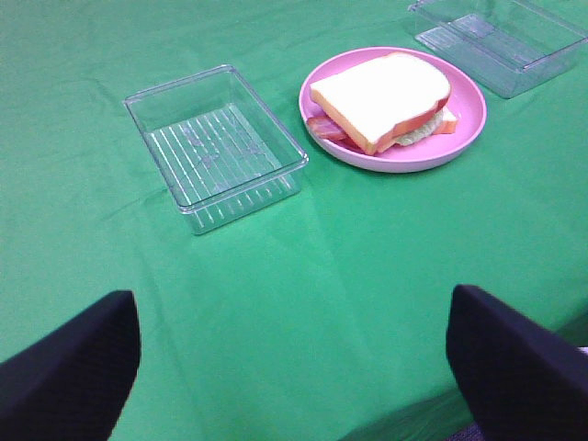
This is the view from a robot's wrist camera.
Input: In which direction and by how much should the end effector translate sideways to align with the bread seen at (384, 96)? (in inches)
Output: Maybe 4.2 inches to the right.
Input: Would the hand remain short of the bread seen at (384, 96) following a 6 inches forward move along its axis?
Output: yep
